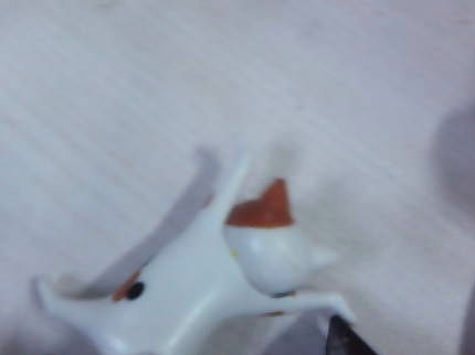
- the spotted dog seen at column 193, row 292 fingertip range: 0.5 in
